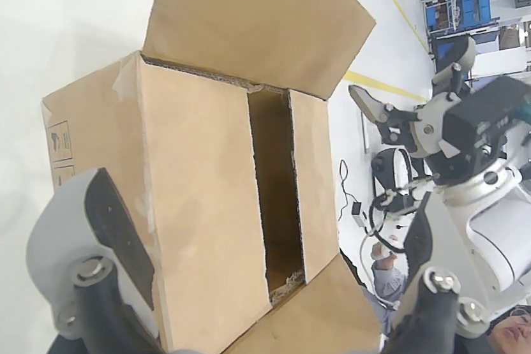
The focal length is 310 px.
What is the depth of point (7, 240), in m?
0.255
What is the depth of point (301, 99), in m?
0.365
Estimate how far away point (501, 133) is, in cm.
25.2
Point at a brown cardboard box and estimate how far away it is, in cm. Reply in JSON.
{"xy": [208, 128], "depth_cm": 24.0}
